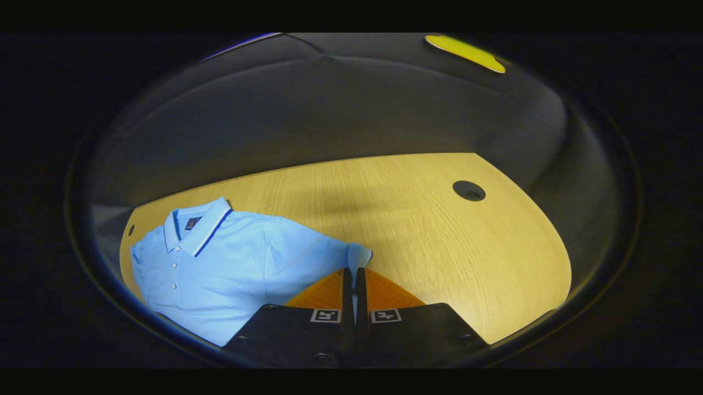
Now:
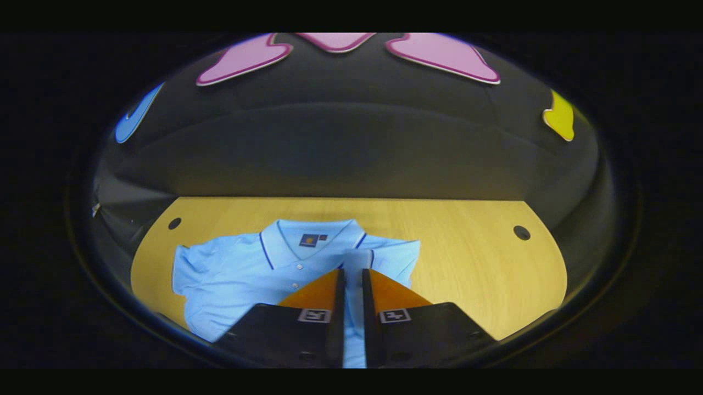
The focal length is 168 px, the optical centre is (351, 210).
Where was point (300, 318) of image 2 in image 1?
on the gripper
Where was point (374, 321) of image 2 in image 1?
on the gripper
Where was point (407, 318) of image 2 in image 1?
on the gripper
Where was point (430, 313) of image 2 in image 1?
on the gripper
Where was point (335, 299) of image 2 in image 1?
on the gripper
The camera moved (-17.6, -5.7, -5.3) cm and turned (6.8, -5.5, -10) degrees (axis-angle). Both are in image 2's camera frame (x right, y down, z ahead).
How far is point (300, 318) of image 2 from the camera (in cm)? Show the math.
Match in image 1: it moves with the camera, so can't triangulate
Depth by eye: about 6.0 cm
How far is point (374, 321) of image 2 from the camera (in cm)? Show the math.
Match in image 1: it moves with the camera, so can't triangulate
Depth by eye: about 6.3 cm
